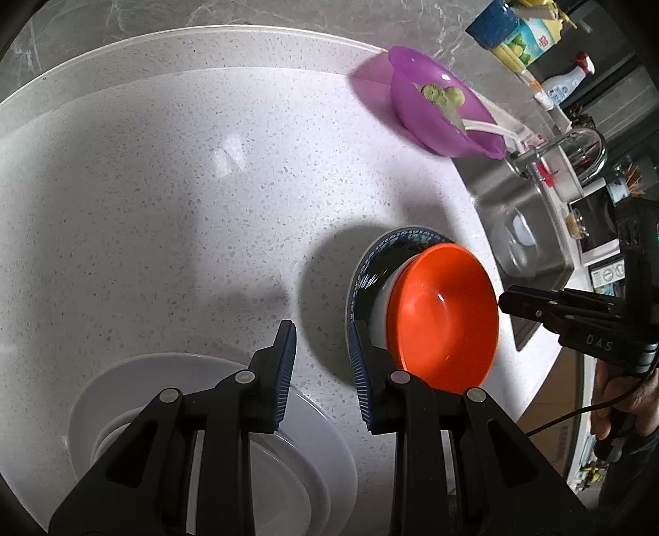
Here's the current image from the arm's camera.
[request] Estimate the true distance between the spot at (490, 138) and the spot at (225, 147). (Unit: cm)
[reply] 37.9 cm
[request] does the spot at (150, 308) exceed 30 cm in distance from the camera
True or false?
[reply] False
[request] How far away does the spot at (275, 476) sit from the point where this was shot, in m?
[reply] 0.159 m
